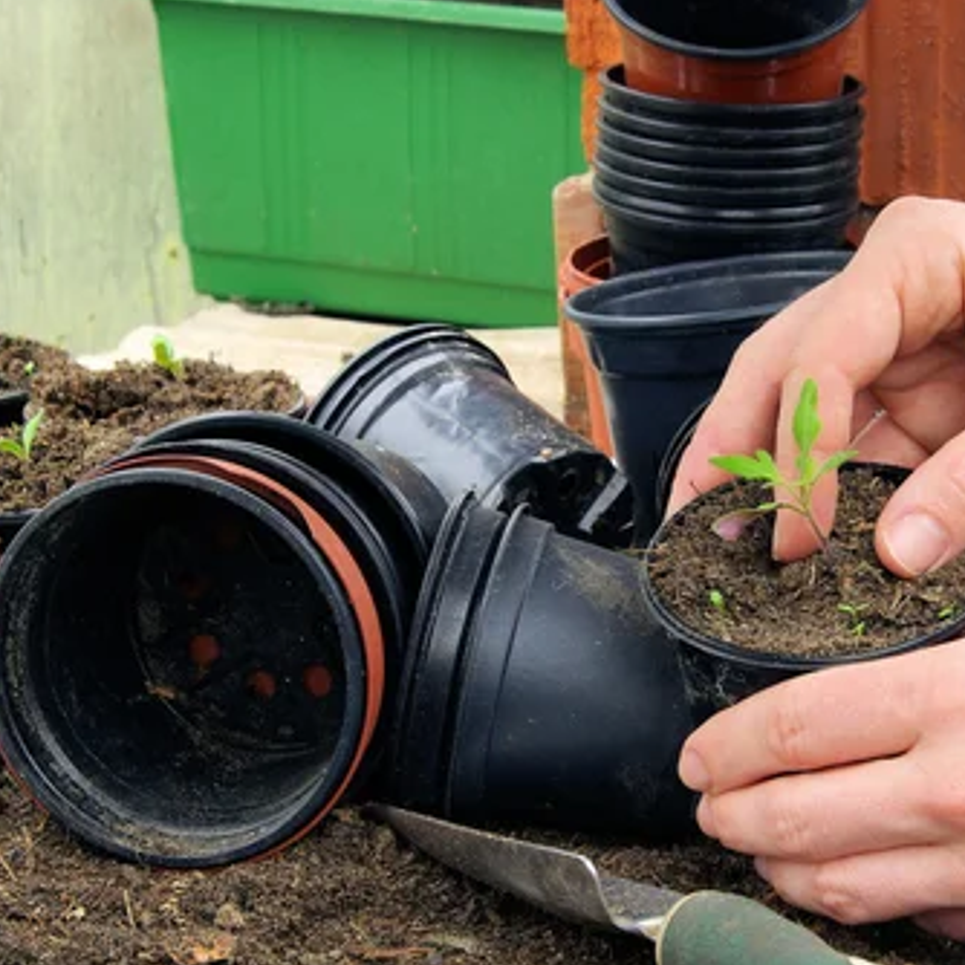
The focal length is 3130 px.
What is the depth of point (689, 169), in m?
1.219
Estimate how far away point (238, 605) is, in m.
0.856
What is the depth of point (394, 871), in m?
0.804
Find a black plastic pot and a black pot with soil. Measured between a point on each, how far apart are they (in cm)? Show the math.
Black plastic pot: pixel (183, 660), depth ≈ 85.9 cm
Black pot with soil: pixel (801, 599), depth ≈ 77.8 cm
Gap across the image ≈ 16.9 cm
Depth gap = 85.9 - 77.8 = 8.1 cm
Distance = √(gap across the image² + depth gap²) = √(16.9² + 8.1²) = 18.7 cm
